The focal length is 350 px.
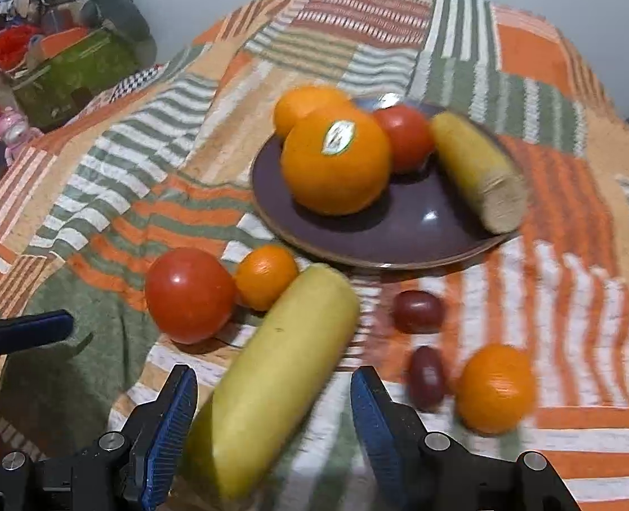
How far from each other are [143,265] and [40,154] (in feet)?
0.76

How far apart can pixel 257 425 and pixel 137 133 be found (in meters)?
0.33

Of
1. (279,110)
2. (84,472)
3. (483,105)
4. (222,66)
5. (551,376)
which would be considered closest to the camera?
(84,472)

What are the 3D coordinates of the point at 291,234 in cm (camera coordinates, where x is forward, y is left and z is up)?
(20.0, 1.3, 1.2)

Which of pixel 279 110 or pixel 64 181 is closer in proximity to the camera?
pixel 279 110

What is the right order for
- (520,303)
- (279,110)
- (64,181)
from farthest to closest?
(64,181)
(279,110)
(520,303)

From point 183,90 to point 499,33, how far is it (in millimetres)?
461

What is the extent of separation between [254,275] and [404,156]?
0.417 ft

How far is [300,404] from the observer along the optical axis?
0.12m

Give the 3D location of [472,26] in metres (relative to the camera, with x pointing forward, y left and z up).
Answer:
(0.406, -0.249, 0.351)

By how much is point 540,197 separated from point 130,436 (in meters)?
0.27

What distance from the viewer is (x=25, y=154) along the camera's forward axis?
11.16 inches

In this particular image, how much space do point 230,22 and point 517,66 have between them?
0.43 m

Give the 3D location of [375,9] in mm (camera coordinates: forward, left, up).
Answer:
(425, -103, 371)

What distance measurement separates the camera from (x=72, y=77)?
100.5cm

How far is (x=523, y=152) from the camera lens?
0.25 m

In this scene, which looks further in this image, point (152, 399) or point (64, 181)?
point (64, 181)

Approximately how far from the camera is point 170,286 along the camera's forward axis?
0.481ft

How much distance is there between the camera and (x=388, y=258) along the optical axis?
0.18 metres

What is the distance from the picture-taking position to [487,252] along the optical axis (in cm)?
18.2

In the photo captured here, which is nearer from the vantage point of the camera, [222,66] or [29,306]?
[29,306]

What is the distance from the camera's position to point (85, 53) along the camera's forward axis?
1027mm

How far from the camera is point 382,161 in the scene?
18.9 centimetres
